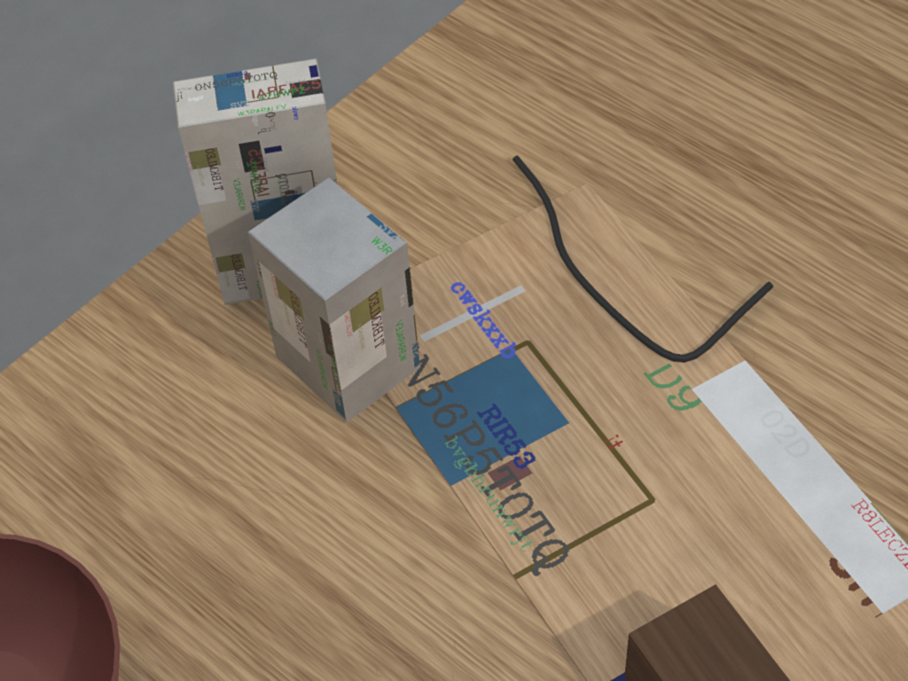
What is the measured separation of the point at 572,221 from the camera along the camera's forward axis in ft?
3.596

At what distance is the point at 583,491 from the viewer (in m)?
0.965

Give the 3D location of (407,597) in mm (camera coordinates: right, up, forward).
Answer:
(-28, -152, 929)

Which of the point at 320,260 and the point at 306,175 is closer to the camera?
the point at 320,260

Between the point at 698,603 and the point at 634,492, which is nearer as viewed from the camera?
the point at 698,603

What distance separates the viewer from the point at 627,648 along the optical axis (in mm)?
862

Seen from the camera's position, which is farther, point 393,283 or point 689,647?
point 393,283

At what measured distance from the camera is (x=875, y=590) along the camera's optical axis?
91.6cm

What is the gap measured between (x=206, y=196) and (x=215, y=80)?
0.074 meters

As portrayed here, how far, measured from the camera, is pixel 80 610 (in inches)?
35.65

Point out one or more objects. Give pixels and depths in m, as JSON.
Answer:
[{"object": "box", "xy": [252, 156], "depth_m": 0.960}]

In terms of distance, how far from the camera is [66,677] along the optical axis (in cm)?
90.2

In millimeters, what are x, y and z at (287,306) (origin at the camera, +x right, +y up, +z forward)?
(-101, 21, 958)

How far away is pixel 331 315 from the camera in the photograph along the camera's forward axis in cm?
91.5

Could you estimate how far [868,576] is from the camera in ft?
3.023

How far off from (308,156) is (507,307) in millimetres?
177

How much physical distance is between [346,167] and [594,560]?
366 mm

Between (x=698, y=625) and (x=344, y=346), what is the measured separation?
0.875 feet
